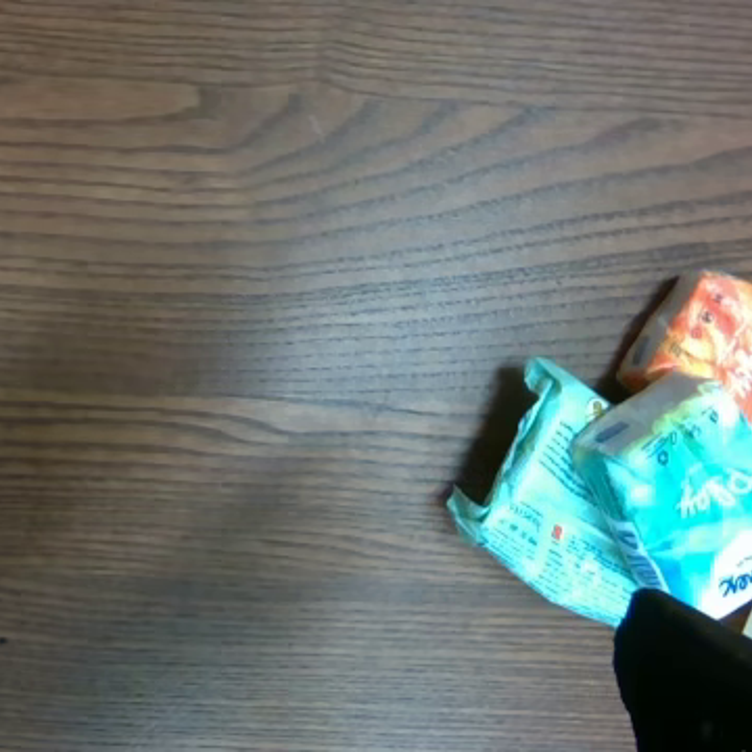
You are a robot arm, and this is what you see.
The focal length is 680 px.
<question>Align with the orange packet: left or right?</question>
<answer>Right.</answer>
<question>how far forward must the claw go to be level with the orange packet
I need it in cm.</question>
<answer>Roughly 16.2 cm.</answer>
